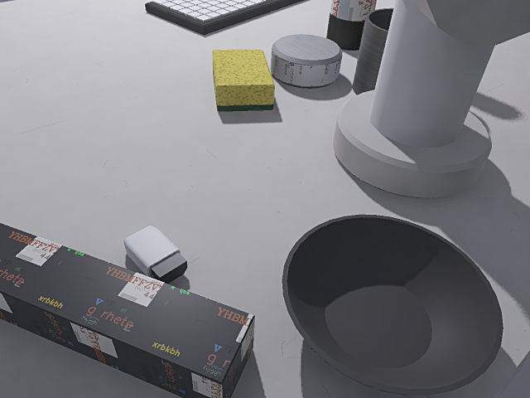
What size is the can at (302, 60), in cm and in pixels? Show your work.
Real size ≈ 8.2 cm
Edges: (270, 57), (340, 65)
Size in pixels = sqrt((340 - 270)^2 + (65 - 57)^2) = 70 px
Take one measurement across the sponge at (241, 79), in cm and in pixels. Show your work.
Real size ≈ 6.1 cm
Edges: (213, 80), (271, 79)
Size in pixels = sqrt((271 - 213)^2 + (80 - 79)^2) = 58 px
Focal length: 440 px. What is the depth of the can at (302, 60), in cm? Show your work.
Depth = focal length * real size / size in pixels = 440 * 8.2 / 70 = 51.5 cm
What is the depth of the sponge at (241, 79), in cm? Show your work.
Depth = focal length * real size / size in pixels = 440 * 6.1 / 58 = 46.3 cm
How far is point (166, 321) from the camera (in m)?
0.232
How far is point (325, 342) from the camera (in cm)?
25.5
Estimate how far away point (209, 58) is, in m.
0.565
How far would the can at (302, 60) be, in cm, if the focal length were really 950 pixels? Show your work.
Depth = focal length * real size / size in pixels = 950 * 8.2 / 70 = 111.3 cm
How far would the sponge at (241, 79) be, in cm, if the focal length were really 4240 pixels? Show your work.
Depth = focal length * real size / size in pixels = 4240 * 6.1 / 58 = 445.9 cm
